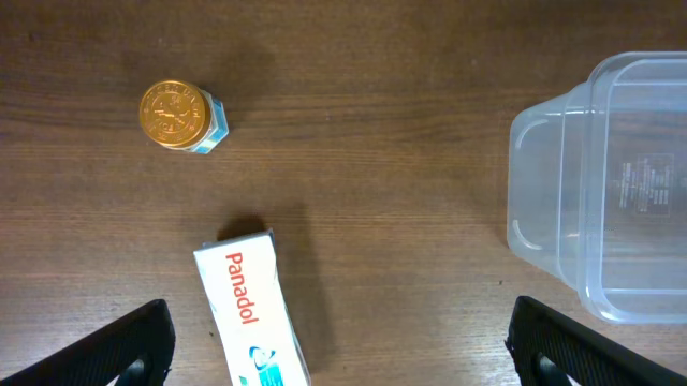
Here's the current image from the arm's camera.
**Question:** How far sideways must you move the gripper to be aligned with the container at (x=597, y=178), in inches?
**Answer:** It comes to 4.9 in right.

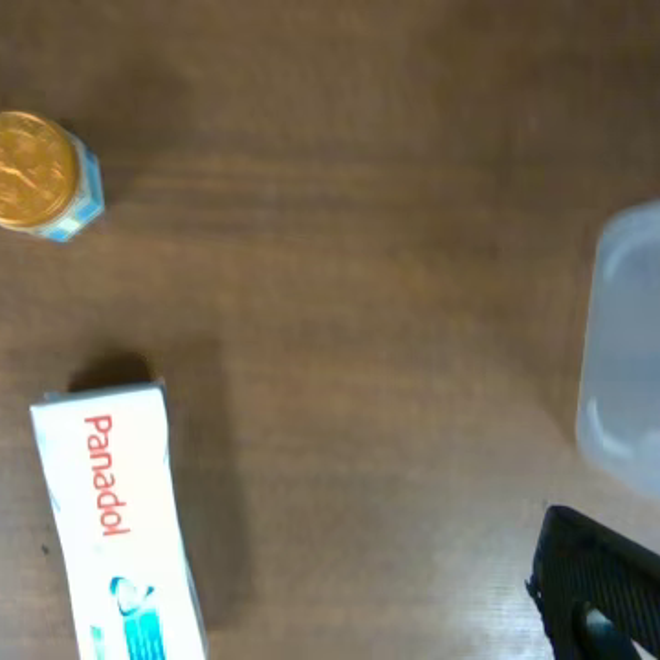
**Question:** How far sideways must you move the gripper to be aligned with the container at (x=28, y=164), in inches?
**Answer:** It comes to 3.0 in left.

